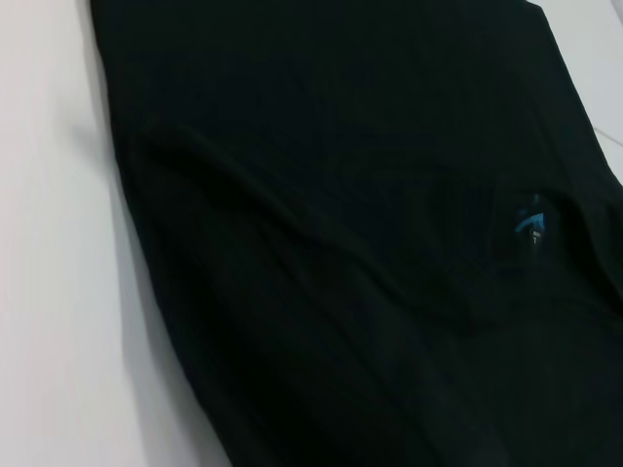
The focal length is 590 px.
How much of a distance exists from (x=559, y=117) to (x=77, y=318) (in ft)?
1.46

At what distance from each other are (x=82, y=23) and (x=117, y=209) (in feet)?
0.25

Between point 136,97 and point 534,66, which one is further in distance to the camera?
point 534,66

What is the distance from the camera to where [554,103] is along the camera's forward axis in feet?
1.66

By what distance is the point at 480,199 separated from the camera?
0.35m

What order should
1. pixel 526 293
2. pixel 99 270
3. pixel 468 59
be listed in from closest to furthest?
pixel 99 270 < pixel 526 293 < pixel 468 59

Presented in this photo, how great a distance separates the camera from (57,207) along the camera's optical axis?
183mm

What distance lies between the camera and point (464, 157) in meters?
0.36

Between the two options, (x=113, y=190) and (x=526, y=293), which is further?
(x=526, y=293)

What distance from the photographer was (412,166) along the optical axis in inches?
12.61

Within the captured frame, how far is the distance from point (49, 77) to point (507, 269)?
25.5 centimetres

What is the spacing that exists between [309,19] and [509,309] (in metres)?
0.19

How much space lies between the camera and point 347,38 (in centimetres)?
33.4

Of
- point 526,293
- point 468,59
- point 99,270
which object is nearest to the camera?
point 99,270

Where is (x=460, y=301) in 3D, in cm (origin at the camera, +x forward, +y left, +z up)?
(29.4, -7.7, -3.2)

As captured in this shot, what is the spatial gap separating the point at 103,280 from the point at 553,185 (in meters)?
0.34

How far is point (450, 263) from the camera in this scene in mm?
302

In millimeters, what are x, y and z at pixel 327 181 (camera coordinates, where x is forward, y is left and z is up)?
(275, -11, 26)

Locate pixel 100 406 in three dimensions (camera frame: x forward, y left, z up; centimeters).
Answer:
(16.7, 5.7, -4.7)

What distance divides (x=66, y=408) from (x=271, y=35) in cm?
19.9

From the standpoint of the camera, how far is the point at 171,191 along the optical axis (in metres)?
0.21

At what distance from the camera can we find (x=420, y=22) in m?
0.40
